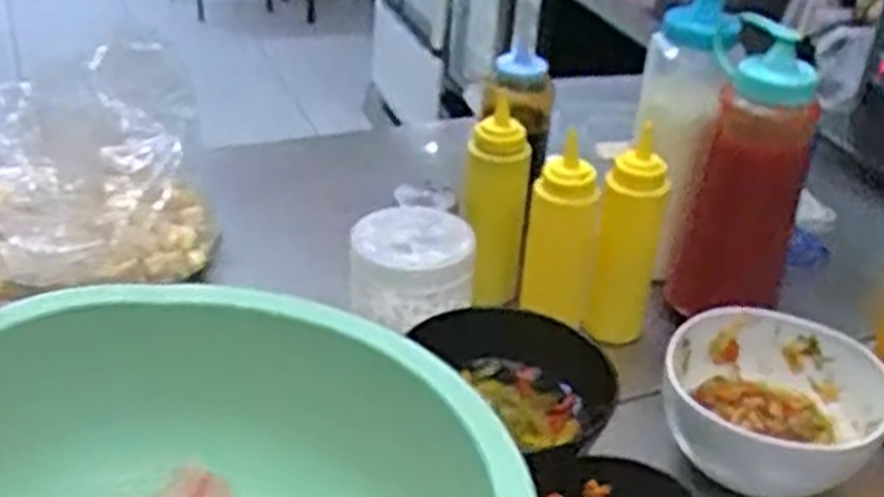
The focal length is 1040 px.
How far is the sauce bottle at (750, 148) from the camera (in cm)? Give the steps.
Endpoints: (754, 13), (695, 314)
Real span ~ 23.7 cm
Span in pixels = sqrt((754 - 695)**2 + (314 - 13)**2) = 307 px
Distance = focal length * real span / span in pixels = 1040 * 23.7 / 307 = 80.3 cm
